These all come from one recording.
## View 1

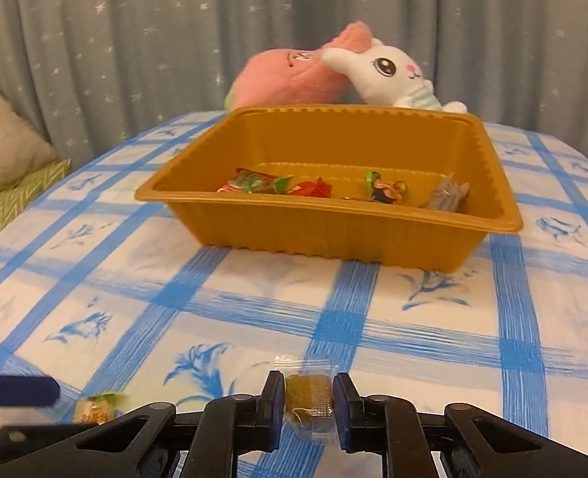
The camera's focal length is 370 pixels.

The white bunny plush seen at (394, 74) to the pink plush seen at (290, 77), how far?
About 14.4 cm.

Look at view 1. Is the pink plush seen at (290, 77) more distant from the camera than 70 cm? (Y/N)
N.

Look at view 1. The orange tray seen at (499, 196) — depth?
About 21.6 cm.

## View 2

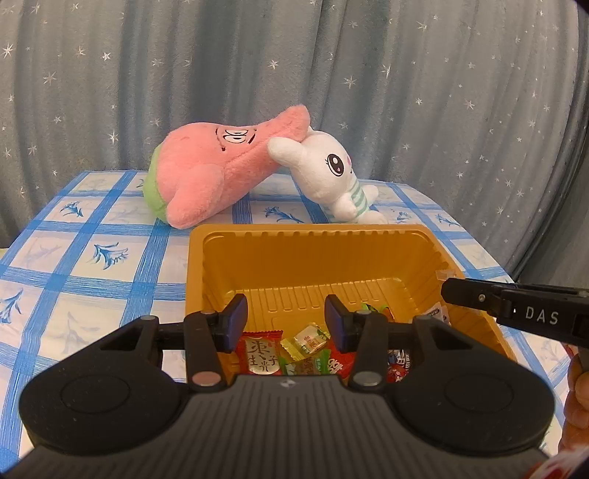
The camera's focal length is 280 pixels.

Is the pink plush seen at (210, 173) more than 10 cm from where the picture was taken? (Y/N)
Y.

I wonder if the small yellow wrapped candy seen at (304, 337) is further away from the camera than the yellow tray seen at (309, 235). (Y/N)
N.

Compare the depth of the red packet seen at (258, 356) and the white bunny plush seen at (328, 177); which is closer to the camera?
The red packet.

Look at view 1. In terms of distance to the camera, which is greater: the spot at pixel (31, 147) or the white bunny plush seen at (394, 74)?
The spot at pixel (31, 147).

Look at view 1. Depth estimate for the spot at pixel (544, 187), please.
About 36.1 cm.

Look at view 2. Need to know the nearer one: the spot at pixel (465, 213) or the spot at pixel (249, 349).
The spot at pixel (249, 349).

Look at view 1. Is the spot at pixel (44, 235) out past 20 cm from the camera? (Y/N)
Y.

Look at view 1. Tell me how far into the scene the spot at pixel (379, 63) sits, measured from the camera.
About 41.0 cm.

